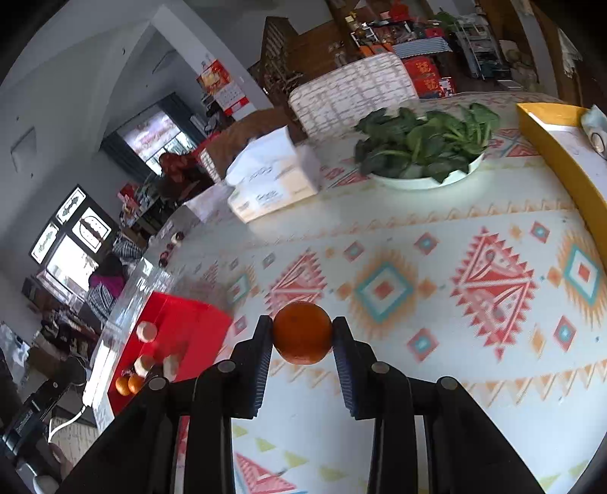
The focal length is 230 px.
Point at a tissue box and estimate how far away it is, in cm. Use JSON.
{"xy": [298, 181], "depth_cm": 30.6}
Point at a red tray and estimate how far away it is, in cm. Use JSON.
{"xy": [182, 316], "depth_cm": 32.1}
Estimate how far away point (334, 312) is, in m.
0.191
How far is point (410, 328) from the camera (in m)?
0.147
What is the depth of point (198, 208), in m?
0.680
